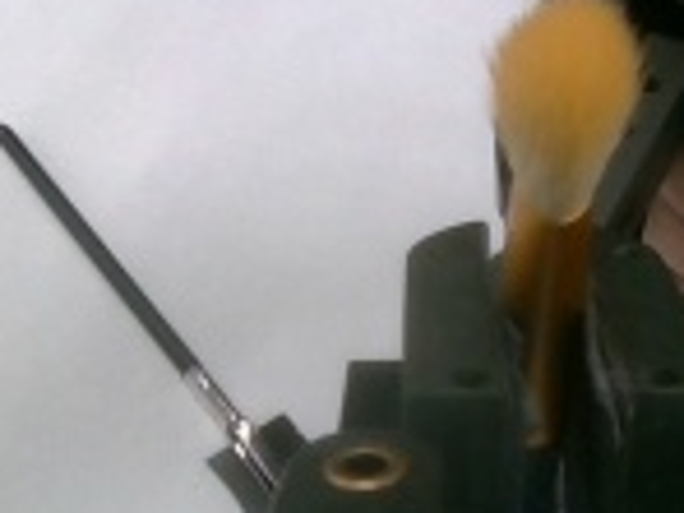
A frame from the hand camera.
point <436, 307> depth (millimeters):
91
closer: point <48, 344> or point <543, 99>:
point <543, 99>
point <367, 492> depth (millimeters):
69
